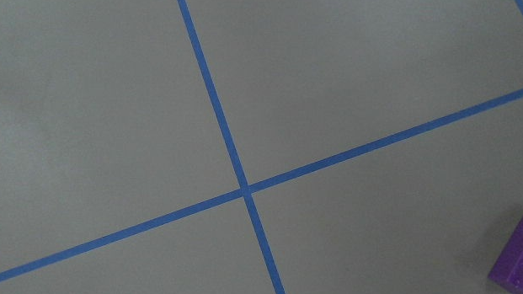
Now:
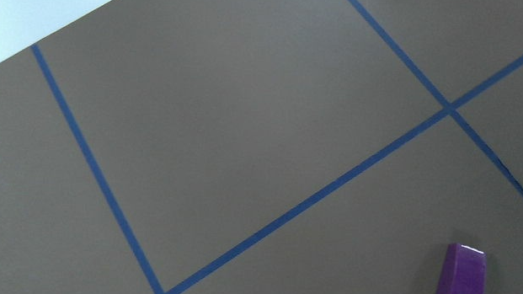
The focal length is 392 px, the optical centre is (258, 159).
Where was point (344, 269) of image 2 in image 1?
[421, 205]
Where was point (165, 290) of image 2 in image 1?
[249, 183]
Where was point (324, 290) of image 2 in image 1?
[398, 219]
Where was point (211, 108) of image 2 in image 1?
[324, 25]
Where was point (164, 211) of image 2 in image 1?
[260, 113]
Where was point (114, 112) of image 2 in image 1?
[228, 8]
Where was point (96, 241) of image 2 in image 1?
[192, 125]
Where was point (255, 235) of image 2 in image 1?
[343, 154]
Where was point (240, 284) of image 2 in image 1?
[319, 195]
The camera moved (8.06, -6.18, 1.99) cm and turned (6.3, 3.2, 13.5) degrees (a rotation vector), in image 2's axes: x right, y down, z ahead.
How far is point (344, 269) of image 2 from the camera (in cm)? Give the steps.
Same point in image 1: (421, 205)
Lens distortion: small
Corrected for the turn = (421, 205) rotated by (-6.3, -3.2, -13.5) degrees = (409, 211)
Parallax in x = 409 − 344 = 65 px
Pixels from centre = 409 − 258 = 151 px
Depth = (focal length × move right − pixels from centre × move ahead) / parallax = (392 × 8.06 − 151 × 1.99) / 65 = (3159.52 − 300.49) / 65 = 2859.03 / 65 = 44.0 cm
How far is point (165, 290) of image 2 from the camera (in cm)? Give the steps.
Same point in image 1: (249, 183)
Lens distortion: small
Corrected for the turn = (249, 183) rotated by (-6.3, -3.2, -13.5) degrees = (238, 231)
Parallax in x = 238 − 165 = 73 px
Pixels from centre = 238 − 258 = -20 px
Depth = (focal length × move right − pixels from centre × move ahead) / parallax = (392 × 8.06 − (-20) × 1.99) / 73 = (3159.52 − (-39.8)) / 73 = 3199.32 / 73 = 43.8 cm
